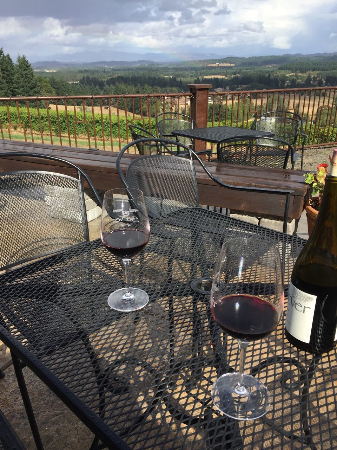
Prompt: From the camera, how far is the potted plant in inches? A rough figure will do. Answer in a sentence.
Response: From the look of it, the potted plant is 91 inches from the camera.

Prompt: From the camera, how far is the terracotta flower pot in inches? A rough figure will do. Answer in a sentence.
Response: From the look of it, the terracotta flower pot is 91 inches from the camera.

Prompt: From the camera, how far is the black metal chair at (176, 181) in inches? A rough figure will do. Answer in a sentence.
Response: From the look of it, the black metal chair at (176, 181) is 84 inches from the camera.

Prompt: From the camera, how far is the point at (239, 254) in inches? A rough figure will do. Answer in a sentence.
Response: From the look of it, the point at (239, 254) is 43 inches from the camera.

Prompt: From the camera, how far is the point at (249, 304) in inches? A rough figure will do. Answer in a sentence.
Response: From the look of it, the point at (249, 304) is 43 inches from the camera.

